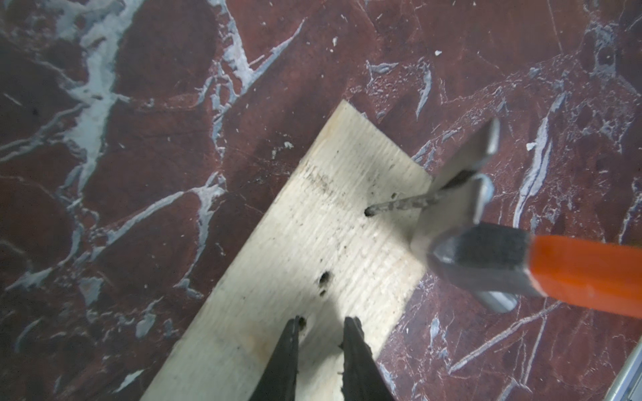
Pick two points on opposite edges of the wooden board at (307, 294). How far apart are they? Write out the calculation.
True span ≈ 7.7 cm
Opposite edges: (241, 249), (383, 346)
Apparent span = sqrt((383 - 241)^2 + (346 - 249)^2) = 172 px
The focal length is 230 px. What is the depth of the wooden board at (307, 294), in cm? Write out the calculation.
Depth = focal length * true span / apparent span = 230 * 7.7 / 172 = 10.3 cm
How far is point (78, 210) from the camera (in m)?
0.12
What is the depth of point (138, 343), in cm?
12.0
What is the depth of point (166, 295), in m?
0.12
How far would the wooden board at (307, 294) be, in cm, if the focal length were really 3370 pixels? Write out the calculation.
Depth = focal length * true span / apparent span = 3370 * 7.7 / 172 = 150.9 cm
